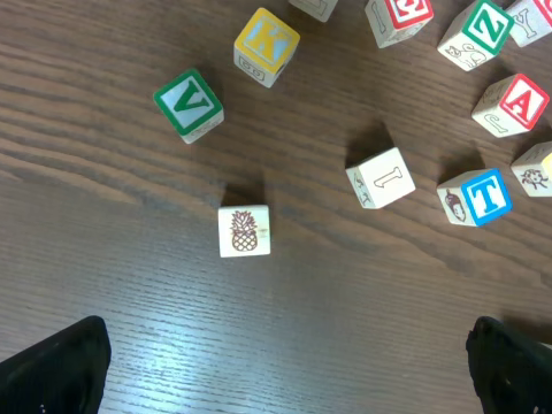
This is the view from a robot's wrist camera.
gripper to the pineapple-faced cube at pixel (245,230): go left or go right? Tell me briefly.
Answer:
Left, judging by the image.
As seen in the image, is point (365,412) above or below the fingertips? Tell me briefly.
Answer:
In the image, point (365,412) is below the fingertips.
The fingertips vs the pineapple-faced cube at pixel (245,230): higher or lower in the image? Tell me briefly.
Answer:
The fingertips are lower in the image.
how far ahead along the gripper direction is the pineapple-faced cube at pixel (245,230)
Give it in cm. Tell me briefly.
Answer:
Estimated 12.4 cm.
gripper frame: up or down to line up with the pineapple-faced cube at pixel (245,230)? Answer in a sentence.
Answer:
Move down.
